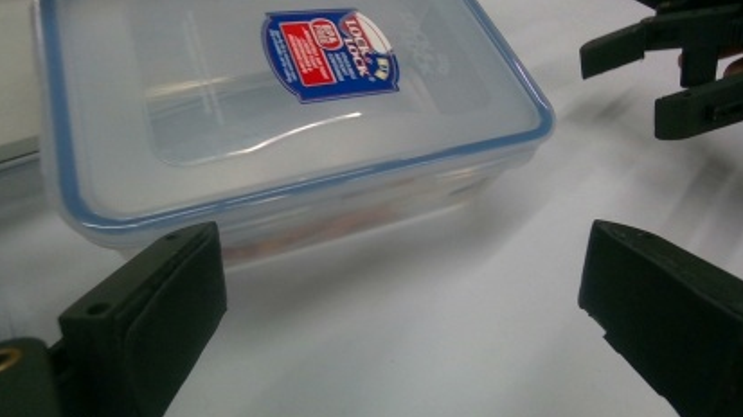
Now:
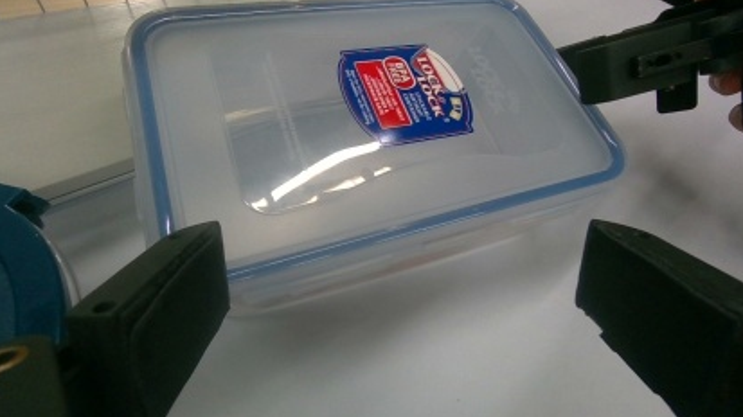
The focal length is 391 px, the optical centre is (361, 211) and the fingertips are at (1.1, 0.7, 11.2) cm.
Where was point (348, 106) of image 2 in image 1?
[270, 65]
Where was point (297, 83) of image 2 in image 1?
[219, 44]
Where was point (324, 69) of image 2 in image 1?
[248, 30]
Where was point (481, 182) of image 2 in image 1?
[408, 140]
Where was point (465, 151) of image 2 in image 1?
[390, 109]
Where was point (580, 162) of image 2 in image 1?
[507, 122]
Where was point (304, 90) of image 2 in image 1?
[227, 52]
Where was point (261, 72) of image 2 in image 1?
[181, 30]
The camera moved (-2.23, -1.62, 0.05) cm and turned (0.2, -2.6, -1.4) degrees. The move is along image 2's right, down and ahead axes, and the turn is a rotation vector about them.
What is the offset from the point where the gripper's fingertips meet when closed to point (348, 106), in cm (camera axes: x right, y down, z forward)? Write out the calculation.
Match in image 1: (270, 65)
Lens distortion: small
With the camera's turn undone = (270, 65) rotated by (-0.2, 2.6, 1.4) degrees = (292, 66)
Shift in x = 292 − 348 = -56 px
Pixels from centre = 292 − 361 = -69 px
Depth = (focal length × move right − pixels from centre × move ahead) / shift = (391 × (-2.23) − (-69) × 0.05) / (-56) = (-871.93 − (-3.45)) / (-56) = -868.48 / (-56) = 15.5 cm
Right of the camera = (x − centre x) × depth / focal length = (348 − 361) × 15.5 / 391 = -0.5 cm
Down from the camera = (y − centre y) × depth / focal length = (106 − 211) × 15.5 / 391 = -4.2 cm
From the fingertips = (right, down, depth) − fingertips = (-0.5, -4.2, 15.5) − (1.1, 0.7, 11.2) = (-1.6, -4.9, 4.3) cm
Would the fingertips close on that exact spot? no
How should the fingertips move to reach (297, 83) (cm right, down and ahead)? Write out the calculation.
Match in image 1: (219, 44)
Lens distortion: small
With the camera's turn undone = (219, 44) rotated by (-0.2, 2.6, 1.4) degrees = (243, 45)
Shift in x = 243 − 297 = -54 px
Pixels from centre = 243 − 361 = -118 px
Depth = (focal length × move right − pixels from centre × move ahead) / shift = (391 × (-2.23) − (-118) × 0.05) / (-54) = (-871.93 − (-5.9)) / (-54) = -866.03 / (-54) = 16.0 cm
Right of the camera = (x − centre x) × depth / focal length = (297 − 361) × 16.0 / 391 = -2.6 cm
Down from the camera = (y − centre y) × depth / focal length = (83 − 211) × 16.0 / 391 = -5.2 cm
From the fingertips = (right, down, depth) − fingertips = (-2.6, -5.2, 16.0) − (1.1, 0.7, 11.2) = (-3.7, -5.9, 4.8) cm
Would the fingertips close on that exact spot? no
